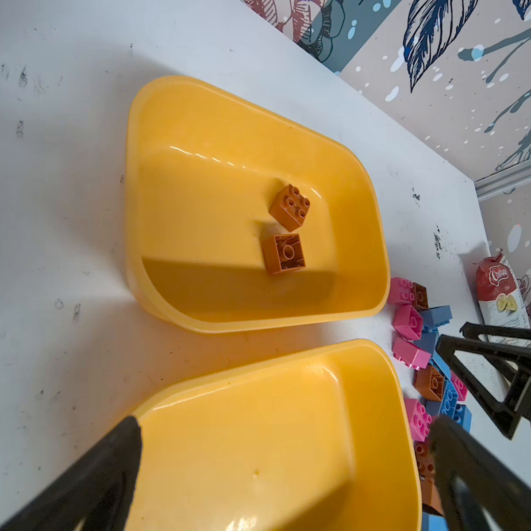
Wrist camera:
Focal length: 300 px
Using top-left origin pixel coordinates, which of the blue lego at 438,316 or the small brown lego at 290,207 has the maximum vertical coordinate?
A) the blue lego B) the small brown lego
A
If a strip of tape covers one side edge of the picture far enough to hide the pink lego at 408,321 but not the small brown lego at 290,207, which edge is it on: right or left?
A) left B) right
B
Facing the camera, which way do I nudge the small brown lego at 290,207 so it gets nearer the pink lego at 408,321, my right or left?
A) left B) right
A
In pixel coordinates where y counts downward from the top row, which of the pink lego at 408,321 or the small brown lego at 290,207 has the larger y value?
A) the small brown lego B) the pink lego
B
